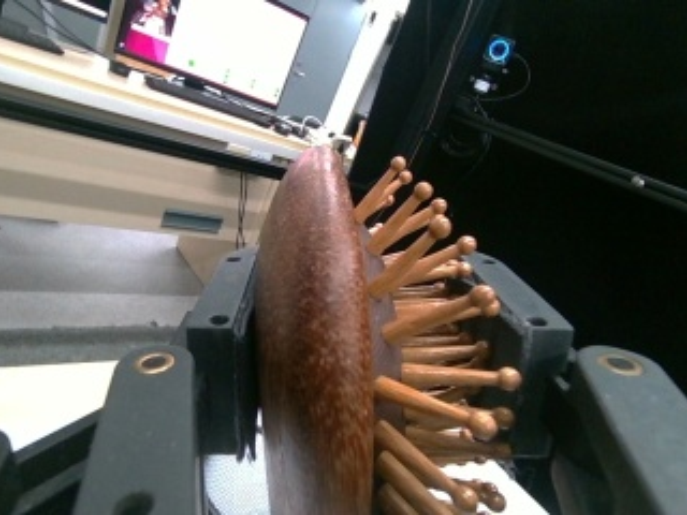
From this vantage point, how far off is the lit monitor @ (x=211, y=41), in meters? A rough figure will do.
1.6 metres from the camera.
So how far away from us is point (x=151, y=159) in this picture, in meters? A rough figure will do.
Point (x=151, y=159) sits about 1.3 metres away.
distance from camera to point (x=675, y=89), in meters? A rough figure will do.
Depth: 1.1 metres.
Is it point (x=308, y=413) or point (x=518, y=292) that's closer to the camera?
Point (x=308, y=413) is closer to the camera.
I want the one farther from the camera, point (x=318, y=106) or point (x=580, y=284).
It would be point (x=318, y=106).
